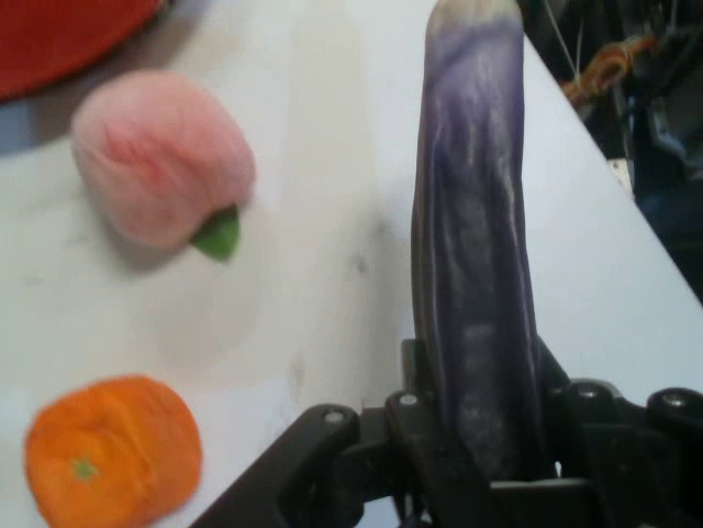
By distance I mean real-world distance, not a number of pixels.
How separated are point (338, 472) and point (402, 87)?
0.235 metres

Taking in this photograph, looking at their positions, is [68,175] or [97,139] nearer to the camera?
[97,139]

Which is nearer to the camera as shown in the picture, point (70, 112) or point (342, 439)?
point (342, 439)

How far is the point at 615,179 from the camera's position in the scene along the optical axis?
1.027 ft

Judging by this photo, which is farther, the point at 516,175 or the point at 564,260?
the point at 564,260

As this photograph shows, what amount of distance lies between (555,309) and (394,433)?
0.187 m

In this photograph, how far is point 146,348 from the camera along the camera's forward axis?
29.5 cm

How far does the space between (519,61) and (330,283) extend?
15.1 cm

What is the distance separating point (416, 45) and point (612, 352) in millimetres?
171

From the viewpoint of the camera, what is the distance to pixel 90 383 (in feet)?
0.959

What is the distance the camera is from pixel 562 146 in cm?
31.6

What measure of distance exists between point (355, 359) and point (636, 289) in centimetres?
13.0

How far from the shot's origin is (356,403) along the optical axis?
0.289m

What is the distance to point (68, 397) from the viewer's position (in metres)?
0.244

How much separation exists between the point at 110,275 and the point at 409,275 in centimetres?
13.5

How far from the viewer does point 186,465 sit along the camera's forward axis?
263 mm

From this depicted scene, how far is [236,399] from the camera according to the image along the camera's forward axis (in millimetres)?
290

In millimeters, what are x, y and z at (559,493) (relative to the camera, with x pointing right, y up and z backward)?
(34, -38, -109)

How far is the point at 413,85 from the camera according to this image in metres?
0.323

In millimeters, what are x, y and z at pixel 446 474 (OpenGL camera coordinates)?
(15, -33, -105)

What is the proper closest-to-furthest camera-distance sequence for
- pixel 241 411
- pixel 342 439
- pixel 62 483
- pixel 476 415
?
pixel 342 439, pixel 476 415, pixel 62 483, pixel 241 411

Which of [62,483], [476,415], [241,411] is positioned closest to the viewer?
[476,415]

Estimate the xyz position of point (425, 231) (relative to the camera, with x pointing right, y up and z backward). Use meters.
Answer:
(0.019, 0.008, -0.167)
